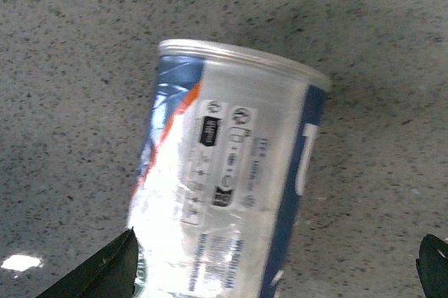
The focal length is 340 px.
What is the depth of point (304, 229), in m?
0.191
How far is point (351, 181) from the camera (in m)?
0.185
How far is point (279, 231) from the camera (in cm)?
13.4
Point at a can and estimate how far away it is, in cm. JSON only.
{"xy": [233, 124], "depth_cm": 11.9}
